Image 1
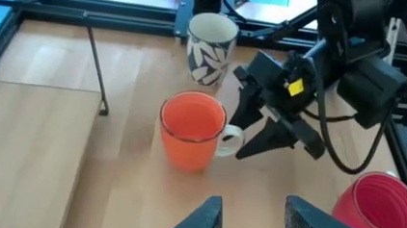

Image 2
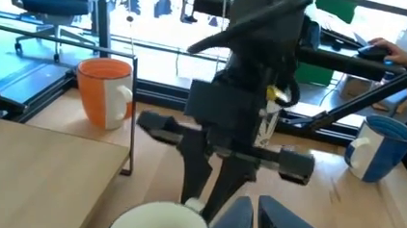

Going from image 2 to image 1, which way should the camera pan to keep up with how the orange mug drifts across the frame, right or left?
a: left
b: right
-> b: right
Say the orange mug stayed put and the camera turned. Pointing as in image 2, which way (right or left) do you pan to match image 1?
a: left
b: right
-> a: left
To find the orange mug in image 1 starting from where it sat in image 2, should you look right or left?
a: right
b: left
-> a: right
